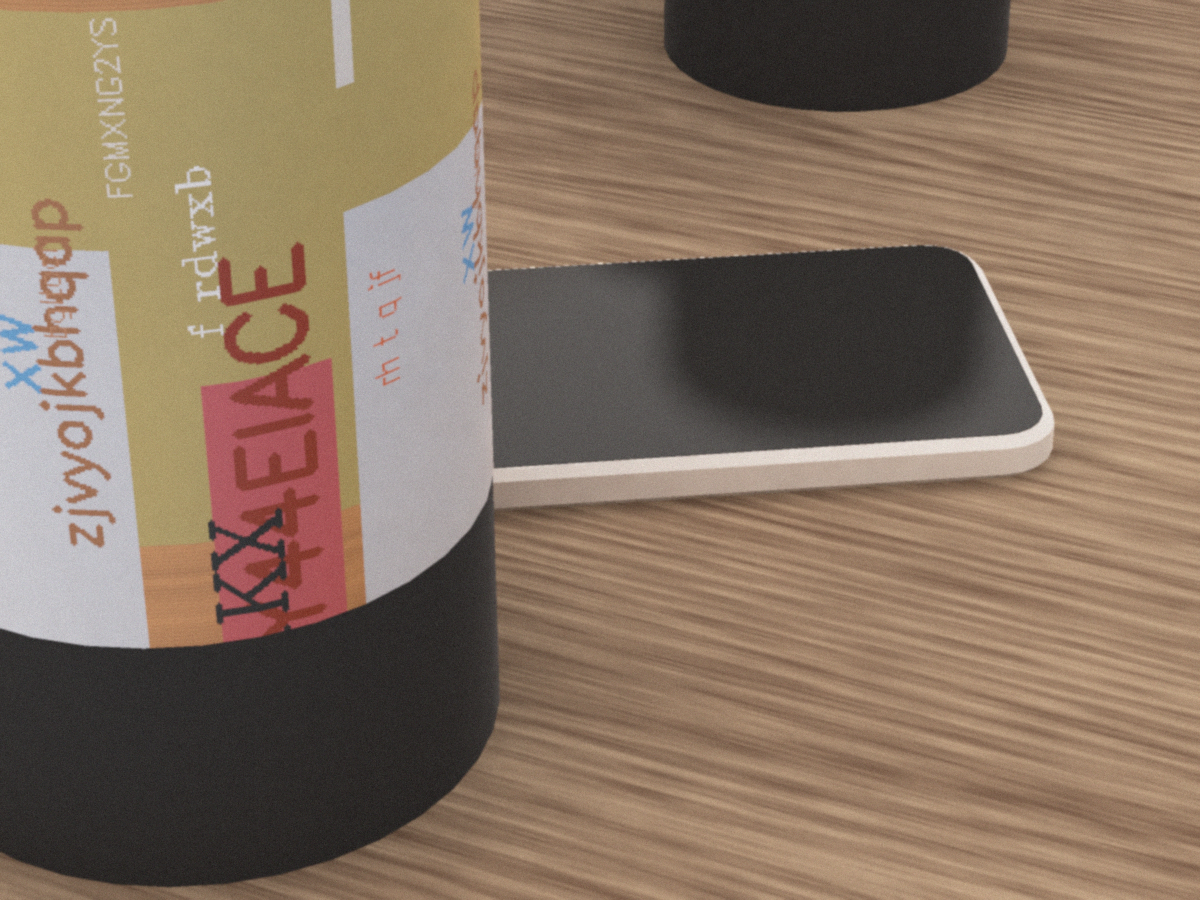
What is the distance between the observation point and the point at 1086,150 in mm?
608

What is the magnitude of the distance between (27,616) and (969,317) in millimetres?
206

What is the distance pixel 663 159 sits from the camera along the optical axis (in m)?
0.606

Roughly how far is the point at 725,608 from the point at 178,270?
0.136m

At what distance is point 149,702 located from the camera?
39.0 cm

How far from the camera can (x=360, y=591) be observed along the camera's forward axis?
0.392 metres

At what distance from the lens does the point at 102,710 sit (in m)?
0.391

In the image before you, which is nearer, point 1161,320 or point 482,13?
point 1161,320

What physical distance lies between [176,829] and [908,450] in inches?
5.93

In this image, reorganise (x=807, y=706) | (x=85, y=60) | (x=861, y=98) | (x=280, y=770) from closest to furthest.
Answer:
(x=85, y=60)
(x=280, y=770)
(x=807, y=706)
(x=861, y=98)

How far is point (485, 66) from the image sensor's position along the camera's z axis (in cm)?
64.8

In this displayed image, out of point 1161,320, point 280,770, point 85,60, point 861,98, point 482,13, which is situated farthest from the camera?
point 482,13

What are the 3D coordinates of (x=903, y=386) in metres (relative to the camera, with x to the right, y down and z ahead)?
(0.052, -0.011, 0.507)

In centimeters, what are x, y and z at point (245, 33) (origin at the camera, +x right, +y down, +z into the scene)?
(-4.2, -4.9, 34.6)

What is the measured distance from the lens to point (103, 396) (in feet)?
1.201

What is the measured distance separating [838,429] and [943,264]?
65 mm

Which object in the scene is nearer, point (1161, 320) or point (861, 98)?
point (1161, 320)

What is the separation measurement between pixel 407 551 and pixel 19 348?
6.2 cm

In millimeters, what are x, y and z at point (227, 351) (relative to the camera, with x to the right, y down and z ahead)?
(-46, -12, 365)

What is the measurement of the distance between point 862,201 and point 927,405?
9.6cm

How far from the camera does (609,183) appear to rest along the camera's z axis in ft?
1.957

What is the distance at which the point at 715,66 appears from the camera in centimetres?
63.3
